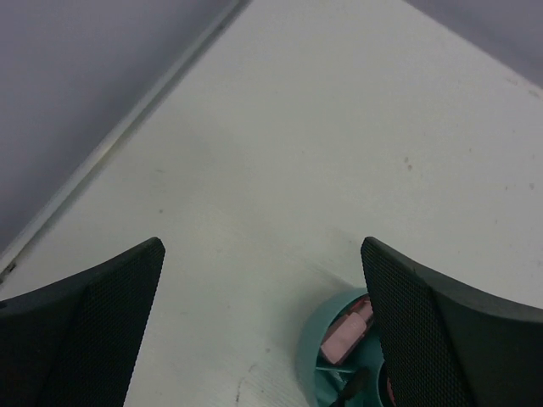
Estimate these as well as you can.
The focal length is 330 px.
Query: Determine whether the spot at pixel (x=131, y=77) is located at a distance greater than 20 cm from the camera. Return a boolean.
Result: true
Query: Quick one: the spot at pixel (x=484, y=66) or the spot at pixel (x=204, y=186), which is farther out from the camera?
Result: the spot at pixel (x=484, y=66)
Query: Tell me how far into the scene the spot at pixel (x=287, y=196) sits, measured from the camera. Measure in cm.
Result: 39.2 cm
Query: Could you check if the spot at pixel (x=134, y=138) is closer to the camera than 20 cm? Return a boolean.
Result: false
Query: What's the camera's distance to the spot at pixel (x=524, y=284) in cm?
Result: 40.2 cm
